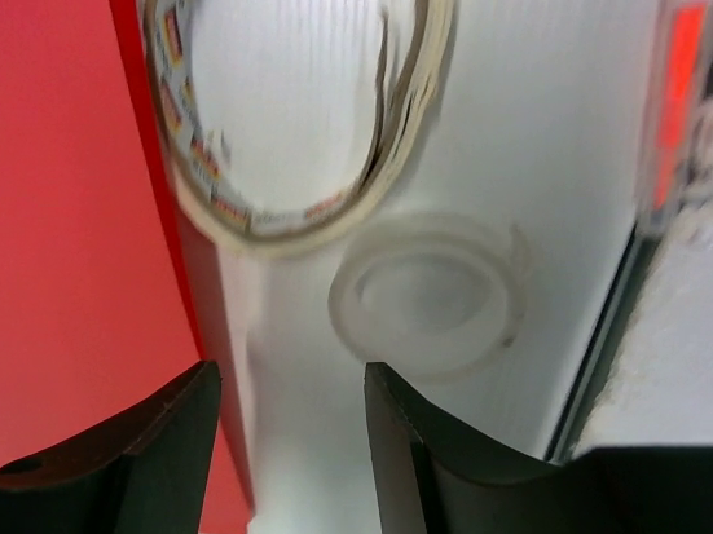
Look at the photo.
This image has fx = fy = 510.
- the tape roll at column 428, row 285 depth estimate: 0.156m.
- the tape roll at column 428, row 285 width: 0.059m.
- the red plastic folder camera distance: 0.176m.
